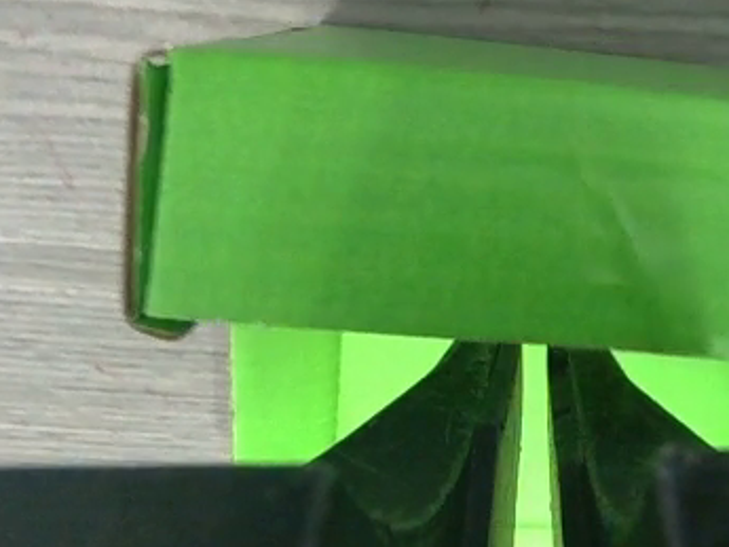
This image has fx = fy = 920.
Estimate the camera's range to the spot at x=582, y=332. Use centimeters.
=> 9.0 cm
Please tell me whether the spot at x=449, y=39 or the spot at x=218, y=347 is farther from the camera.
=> the spot at x=218, y=347
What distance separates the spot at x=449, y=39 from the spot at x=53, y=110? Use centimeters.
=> 7.0 cm
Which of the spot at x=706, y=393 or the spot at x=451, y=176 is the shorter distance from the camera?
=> the spot at x=451, y=176
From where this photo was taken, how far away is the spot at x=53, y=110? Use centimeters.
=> 17.0 cm
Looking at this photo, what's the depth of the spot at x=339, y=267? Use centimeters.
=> 9.1 cm
